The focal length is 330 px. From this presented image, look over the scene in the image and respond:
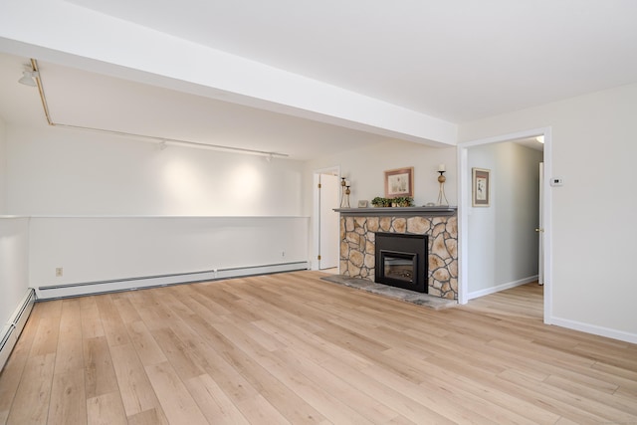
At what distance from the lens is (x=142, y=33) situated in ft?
6.88

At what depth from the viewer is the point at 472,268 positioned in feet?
14.9

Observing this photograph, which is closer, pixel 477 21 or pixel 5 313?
pixel 477 21

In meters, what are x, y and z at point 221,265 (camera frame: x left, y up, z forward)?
(1.76, -0.96, 5.94)

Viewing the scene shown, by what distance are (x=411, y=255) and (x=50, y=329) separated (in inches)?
172

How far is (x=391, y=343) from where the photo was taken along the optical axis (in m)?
2.90

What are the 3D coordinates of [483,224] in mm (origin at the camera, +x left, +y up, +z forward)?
(-2371, -172, 4711)

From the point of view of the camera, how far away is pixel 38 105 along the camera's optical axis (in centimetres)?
353

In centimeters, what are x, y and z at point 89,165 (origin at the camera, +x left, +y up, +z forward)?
(336, 69, 479)

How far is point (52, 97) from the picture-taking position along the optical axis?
3.30 m

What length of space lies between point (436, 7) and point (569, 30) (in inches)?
38.9

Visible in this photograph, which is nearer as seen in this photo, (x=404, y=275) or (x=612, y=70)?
(x=612, y=70)

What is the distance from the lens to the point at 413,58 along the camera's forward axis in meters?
2.52

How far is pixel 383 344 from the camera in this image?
288 centimetres

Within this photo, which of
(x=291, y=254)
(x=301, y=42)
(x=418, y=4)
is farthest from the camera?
(x=291, y=254)

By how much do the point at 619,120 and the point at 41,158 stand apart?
6.77 m

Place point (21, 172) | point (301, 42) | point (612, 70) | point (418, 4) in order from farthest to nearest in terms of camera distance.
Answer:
1. point (21, 172)
2. point (612, 70)
3. point (301, 42)
4. point (418, 4)

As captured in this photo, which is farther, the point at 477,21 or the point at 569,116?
the point at 569,116

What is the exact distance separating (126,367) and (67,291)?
9.76 ft

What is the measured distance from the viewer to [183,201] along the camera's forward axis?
5555 mm

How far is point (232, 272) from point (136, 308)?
2053mm

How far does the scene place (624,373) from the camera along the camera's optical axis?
93.8 inches

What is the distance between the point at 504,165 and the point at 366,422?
4582 mm
